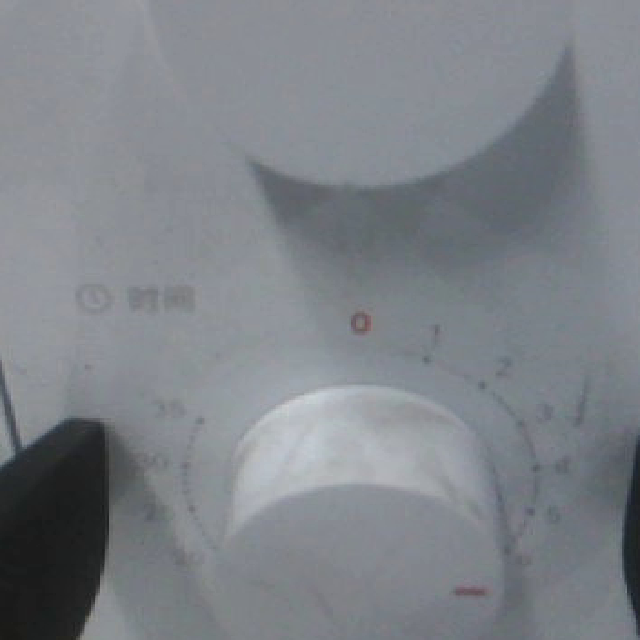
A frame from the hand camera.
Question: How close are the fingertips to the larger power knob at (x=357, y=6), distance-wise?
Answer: 0.068m

